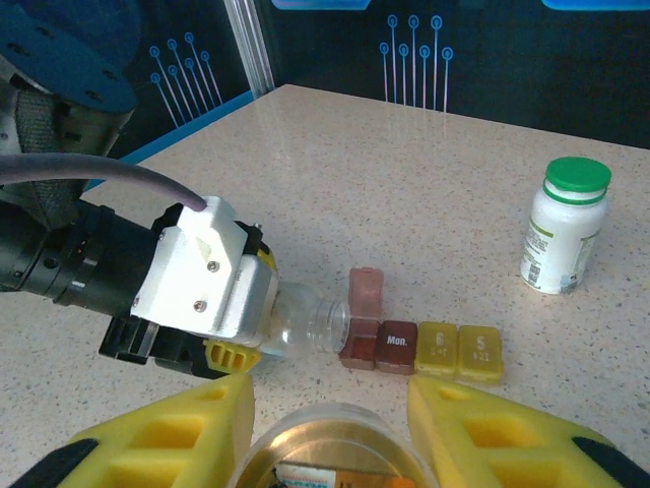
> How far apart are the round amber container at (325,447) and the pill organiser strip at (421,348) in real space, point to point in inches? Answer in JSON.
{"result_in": 9.0}
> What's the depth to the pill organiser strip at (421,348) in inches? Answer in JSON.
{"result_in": 11.4}
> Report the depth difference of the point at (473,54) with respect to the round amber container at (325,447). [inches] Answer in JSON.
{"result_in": 18.1}
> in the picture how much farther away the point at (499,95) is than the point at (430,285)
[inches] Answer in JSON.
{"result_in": 7.0}
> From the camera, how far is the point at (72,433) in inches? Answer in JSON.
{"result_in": 12.3}
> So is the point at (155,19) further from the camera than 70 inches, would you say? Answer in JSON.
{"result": false}
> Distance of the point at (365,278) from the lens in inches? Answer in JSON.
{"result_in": 12.7}
